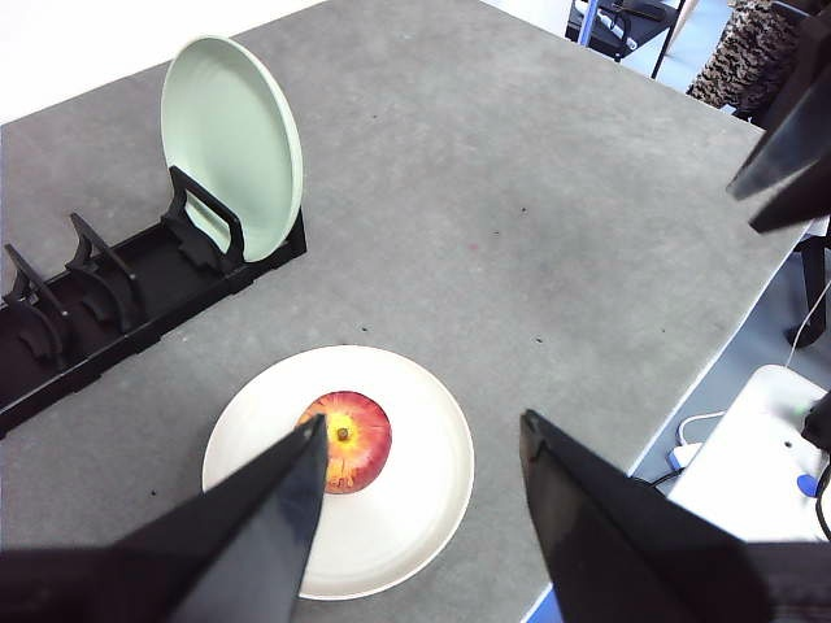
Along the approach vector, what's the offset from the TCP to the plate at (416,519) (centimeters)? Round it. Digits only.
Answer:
24
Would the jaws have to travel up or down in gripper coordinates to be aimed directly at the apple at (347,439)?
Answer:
down
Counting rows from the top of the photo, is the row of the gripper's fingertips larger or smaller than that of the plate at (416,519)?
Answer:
Smaller.
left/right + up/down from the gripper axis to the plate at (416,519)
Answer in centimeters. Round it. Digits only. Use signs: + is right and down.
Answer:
-1, 23
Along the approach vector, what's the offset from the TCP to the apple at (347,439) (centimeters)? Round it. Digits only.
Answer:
26
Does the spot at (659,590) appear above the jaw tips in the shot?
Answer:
No.
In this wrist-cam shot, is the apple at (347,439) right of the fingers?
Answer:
No.
